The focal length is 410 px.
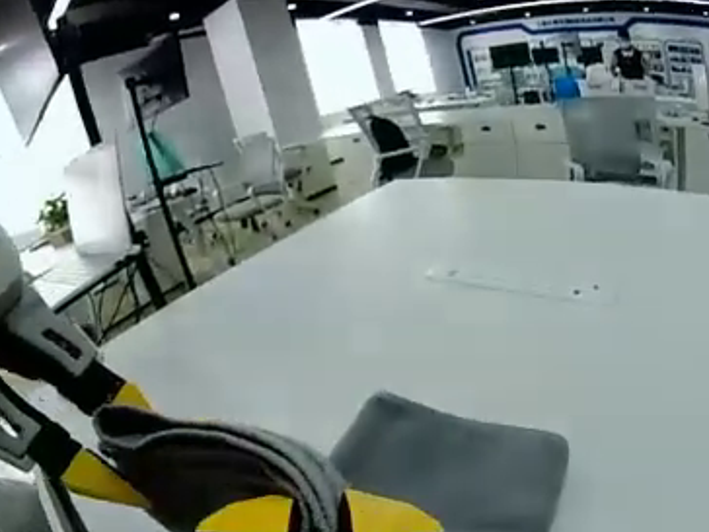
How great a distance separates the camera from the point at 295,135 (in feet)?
14.743

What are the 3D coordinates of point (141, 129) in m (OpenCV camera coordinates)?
(-1.003, -0.690, 1.730)

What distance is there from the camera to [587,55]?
14.899ft

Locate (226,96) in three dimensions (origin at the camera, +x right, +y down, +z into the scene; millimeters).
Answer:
(-1460, -2066, 4484)

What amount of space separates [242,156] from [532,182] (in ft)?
9.787

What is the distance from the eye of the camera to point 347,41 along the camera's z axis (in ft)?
18.875

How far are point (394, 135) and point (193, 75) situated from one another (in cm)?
329.2

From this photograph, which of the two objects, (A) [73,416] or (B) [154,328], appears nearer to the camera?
(A) [73,416]

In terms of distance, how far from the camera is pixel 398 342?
49.3cm

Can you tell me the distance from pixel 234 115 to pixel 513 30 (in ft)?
16.006

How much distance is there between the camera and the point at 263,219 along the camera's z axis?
363.9 centimetres

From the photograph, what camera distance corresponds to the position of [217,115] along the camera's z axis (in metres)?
4.780

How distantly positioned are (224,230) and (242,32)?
2.342 m

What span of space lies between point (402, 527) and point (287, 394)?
38.0 centimetres

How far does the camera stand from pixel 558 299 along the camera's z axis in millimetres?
502

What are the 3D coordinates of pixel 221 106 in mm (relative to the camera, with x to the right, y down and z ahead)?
(-1637, -2082, 4804)

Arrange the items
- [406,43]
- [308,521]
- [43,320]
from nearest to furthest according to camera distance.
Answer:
[308,521], [43,320], [406,43]

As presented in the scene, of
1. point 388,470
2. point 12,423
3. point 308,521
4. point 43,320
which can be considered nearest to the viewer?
point 308,521

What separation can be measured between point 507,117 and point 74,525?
114.35 inches

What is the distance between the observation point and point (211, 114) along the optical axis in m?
4.725

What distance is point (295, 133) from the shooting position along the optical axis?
449.3 cm

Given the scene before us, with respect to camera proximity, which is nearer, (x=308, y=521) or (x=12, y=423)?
(x=308, y=521)

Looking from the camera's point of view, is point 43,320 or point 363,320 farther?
point 363,320
